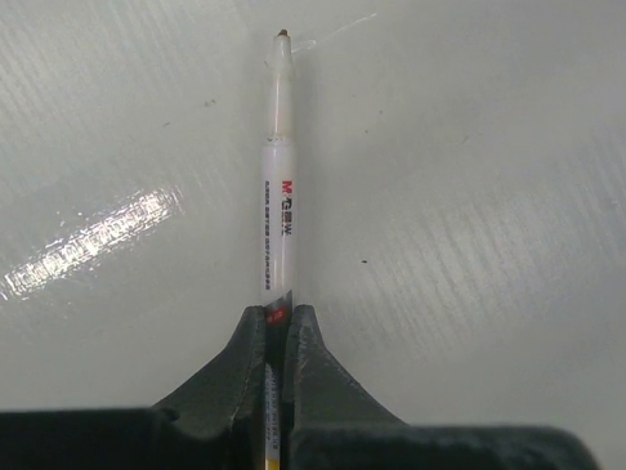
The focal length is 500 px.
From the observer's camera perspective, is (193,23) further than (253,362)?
Yes

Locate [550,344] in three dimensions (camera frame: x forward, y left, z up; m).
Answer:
(0.172, -0.082, -0.038)

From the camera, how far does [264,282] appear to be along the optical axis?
14.1 cm

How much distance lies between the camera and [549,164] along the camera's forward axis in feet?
0.533

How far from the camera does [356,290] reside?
163 mm

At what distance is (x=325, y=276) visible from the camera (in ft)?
0.527

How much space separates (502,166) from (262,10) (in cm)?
8.9

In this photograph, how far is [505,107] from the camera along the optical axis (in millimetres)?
158

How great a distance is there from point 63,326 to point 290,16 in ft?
0.386

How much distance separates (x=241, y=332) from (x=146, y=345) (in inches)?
2.21

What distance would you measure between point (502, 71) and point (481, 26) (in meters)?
0.015

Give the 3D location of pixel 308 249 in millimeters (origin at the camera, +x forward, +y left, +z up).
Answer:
(159, 1, -4)

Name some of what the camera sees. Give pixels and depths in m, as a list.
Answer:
- uncapped pen (281, 177): 0.138 m

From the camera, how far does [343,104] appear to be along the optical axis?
15.3 cm

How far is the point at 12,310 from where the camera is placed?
15.3 centimetres

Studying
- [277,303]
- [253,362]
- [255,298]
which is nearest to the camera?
[253,362]

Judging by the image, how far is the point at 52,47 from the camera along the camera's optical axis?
14.3cm

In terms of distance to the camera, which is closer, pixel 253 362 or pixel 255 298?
pixel 253 362
